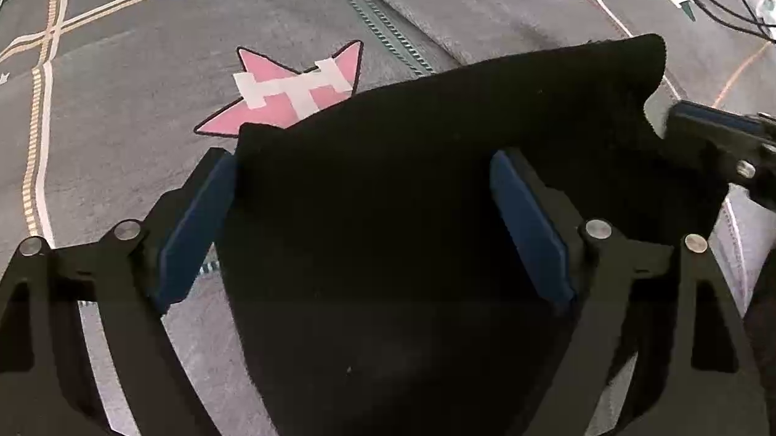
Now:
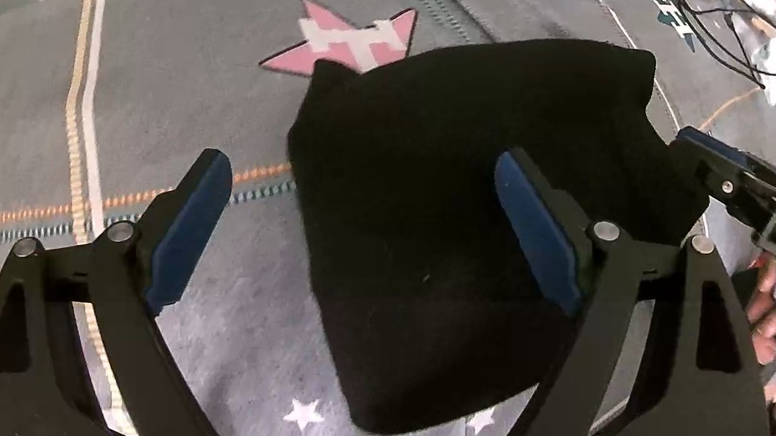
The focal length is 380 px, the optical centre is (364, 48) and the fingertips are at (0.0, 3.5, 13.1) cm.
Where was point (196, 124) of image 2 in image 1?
[140, 196]
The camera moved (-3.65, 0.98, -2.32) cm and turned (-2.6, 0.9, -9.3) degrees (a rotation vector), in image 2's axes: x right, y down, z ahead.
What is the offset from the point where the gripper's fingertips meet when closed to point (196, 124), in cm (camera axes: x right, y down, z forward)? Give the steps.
In image 1: (140, 196)
Lens distortion: too large to triangulate
Depth ~ 16.9 cm
Right of the camera ~ -8.1 cm
Down from the camera ~ 3.7 cm
Offset = (right, down, depth) - fingertips = (-8.1, 3.7, 16.9) - (0.0, 3.5, 13.1) = (-8.1, 0.2, 3.8) cm
Between the fingers? no
